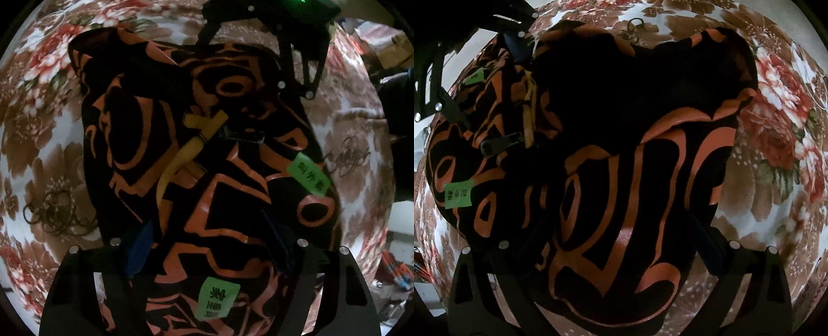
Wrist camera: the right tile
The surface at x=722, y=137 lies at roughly 92 mm from the camera.
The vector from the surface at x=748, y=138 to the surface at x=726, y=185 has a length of 77 mm.
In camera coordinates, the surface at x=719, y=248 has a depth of 62 mm.
